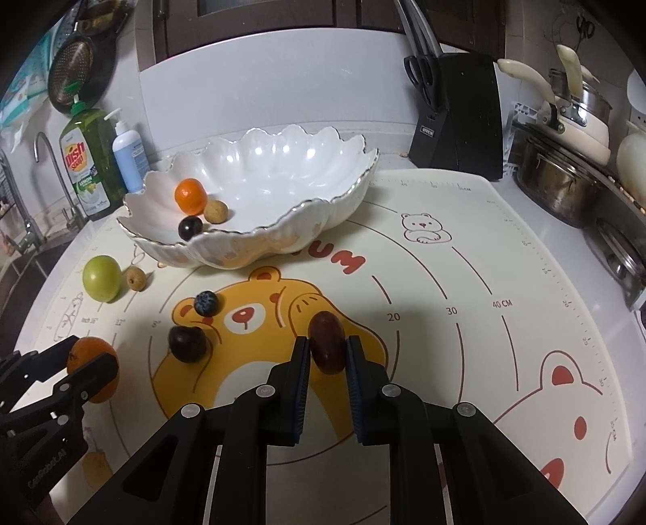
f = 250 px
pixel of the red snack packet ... Red snack packet not visible.
dark red oval date pixel ... (327,343)
camera-to-point (231,152) distance ... 12.7 inches.
point (408,203) depth ... 11.3 inches.
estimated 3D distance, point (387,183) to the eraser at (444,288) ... No eraser in this image.
